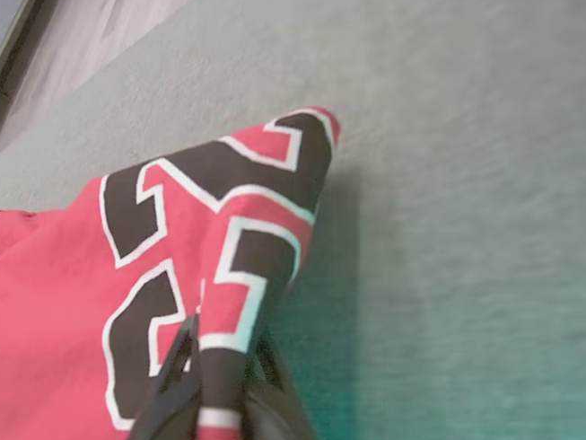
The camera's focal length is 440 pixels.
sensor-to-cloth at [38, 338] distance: 138 millimeters
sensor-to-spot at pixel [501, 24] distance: 142 millimeters
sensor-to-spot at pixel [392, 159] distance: 138 millimeters
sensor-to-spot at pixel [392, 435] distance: 101 millimeters
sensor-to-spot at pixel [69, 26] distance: 2079 millimeters
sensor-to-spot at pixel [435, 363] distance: 104 millimeters
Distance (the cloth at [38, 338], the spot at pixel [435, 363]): 125 millimeters
